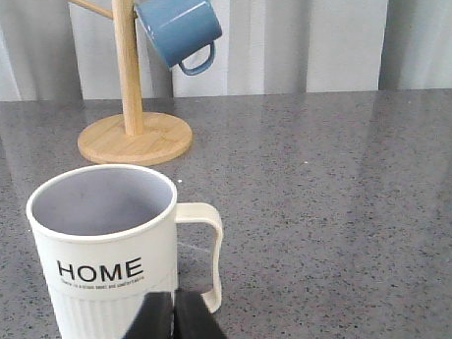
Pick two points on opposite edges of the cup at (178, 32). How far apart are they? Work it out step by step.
Actual size: about 6.8 cm
Endpoints: (153, 46), (215, 14)
Size in the image = sqrt((215 - 153)^2 + (46 - 14)^2) = 70 px
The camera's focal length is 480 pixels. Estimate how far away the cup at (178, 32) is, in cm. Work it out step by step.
Depth = focal length * actual size / size in the image = 480 * 6.8 / 70 = 46.6 cm
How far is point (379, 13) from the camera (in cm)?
60.5
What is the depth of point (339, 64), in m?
0.647
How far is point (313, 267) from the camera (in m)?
0.356
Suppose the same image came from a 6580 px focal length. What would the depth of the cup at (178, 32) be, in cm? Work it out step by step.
Depth = focal length * actual size / size in the image = 6580 * 6.8 / 70 = 639.2 cm
